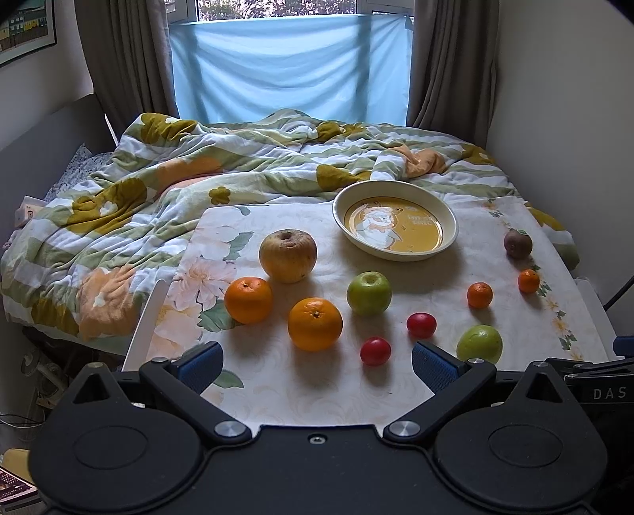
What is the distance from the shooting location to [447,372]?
104 millimetres

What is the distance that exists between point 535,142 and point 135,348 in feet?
4.660

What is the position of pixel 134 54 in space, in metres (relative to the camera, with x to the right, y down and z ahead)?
(-0.907, -1.103, 0.940)

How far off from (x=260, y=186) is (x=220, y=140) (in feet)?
0.892

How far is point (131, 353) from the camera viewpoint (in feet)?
0.877

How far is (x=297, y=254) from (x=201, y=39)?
5.110 feet

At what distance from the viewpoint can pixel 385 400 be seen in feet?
0.911

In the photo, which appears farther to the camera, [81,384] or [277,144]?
[277,144]

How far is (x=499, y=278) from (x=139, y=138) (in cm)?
126.8

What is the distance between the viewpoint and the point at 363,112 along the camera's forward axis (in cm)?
147.4

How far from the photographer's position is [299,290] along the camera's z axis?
0.377 m

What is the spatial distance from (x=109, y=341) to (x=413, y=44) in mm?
1723

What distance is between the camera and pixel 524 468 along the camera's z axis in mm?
40

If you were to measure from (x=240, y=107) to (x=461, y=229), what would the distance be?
1.461m

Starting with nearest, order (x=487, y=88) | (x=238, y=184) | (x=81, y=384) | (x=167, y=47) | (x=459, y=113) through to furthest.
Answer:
(x=81, y=384)
(x=238, y=184)
(x=167, y=47)
(x=487, y=88)
(x=459, y=113)

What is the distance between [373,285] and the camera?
32.7 cm

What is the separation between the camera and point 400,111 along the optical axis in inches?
58.08

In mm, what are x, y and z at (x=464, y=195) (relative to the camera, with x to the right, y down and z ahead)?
(491, -272, 877)

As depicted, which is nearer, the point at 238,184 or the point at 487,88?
the point at 238,184

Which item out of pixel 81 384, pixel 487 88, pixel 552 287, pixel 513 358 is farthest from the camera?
pixel 487 88

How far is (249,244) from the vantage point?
44.0 centimetres

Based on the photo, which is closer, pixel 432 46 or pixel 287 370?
pixel 287 370

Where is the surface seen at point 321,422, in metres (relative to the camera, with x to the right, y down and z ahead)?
(0.004, 0.142, 0.264)
